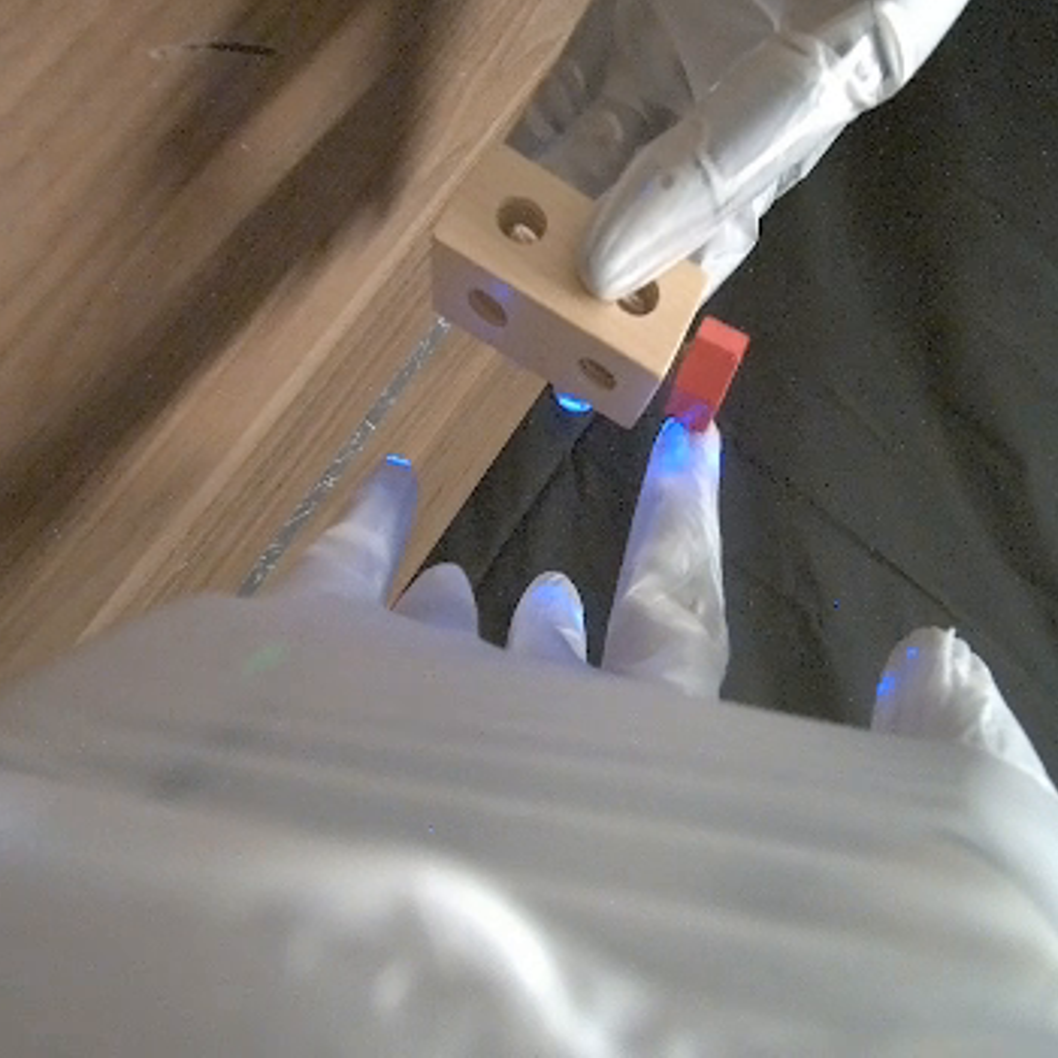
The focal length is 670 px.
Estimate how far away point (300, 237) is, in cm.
23.7
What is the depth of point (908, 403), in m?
0.699
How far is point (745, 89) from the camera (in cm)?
14.4
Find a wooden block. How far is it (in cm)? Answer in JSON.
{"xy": [597, 346], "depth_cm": 15.6}
